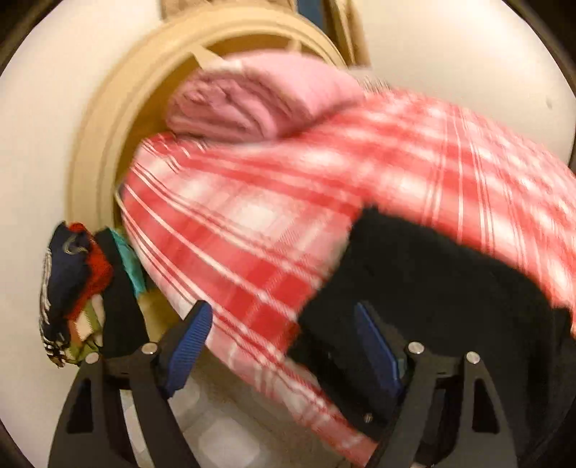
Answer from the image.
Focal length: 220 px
The range from the camera to pixel (183,276) is 26.5 cm.
The real-world distance between the red plaid bedspread @ (259,223) and pixel (315,103) is approximately 30.2 cm.
The distance between the camera and the red plaid bedspread @ (259,223) comes out to 27.4 cm.
In this image, the depth of pixel (149,331) is roughly 47.6 cm.
